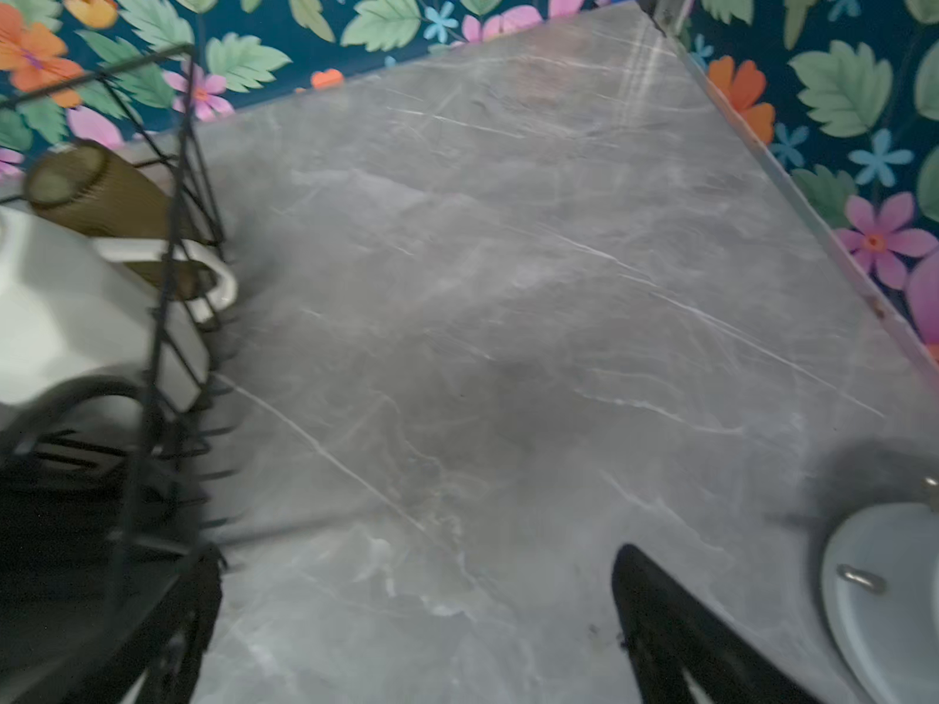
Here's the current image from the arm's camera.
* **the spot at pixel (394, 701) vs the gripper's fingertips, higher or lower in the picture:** lower
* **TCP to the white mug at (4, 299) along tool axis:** 7.6cm
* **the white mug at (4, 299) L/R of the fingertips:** left
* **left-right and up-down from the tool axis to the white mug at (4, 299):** left: 14.9cm, then up: 3.4cm
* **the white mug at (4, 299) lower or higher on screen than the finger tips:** higher
